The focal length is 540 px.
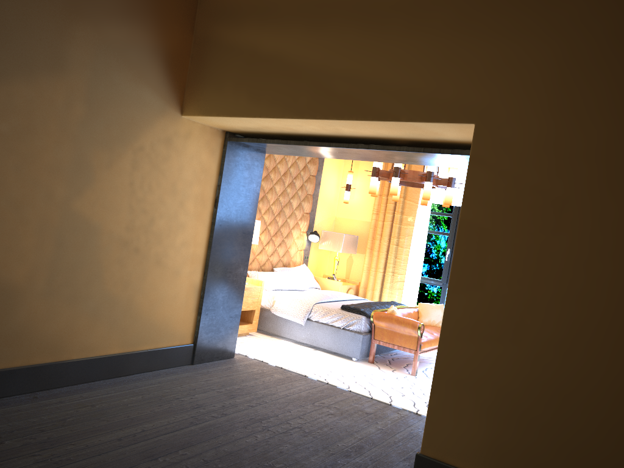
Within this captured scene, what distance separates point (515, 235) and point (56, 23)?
3188 mm

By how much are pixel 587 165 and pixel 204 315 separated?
11.5 feet

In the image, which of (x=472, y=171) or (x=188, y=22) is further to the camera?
(x=188, y=22)

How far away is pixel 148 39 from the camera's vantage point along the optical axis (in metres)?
4.16

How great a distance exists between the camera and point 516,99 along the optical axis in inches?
122

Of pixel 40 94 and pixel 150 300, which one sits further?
pixel 150 300

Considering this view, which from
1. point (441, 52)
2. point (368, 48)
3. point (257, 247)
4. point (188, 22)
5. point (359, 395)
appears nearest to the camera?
point (441, 52)

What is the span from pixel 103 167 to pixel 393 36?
2267 millimetres

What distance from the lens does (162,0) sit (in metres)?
4.21

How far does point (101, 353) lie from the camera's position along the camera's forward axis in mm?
4225

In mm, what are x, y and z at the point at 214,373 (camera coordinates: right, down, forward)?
(-885, 1163, 4888)

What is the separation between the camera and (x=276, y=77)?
403 cm

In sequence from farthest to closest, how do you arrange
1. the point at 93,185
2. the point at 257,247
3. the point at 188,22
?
the point at 257,247, the point at 188,22, the point at 93,185

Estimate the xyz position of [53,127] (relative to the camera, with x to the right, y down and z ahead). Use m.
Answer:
(-1.74, -0.80, 3.63)

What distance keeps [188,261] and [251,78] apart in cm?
172

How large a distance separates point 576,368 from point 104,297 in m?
3.28

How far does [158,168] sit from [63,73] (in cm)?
104

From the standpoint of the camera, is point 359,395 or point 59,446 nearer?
point 59,446

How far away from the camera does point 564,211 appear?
292 centimetres

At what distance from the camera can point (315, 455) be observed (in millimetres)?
3473

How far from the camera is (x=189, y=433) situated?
138 inches

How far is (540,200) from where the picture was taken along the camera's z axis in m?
2.99

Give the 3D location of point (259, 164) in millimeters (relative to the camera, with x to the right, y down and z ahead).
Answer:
(-529, -814, 5418)
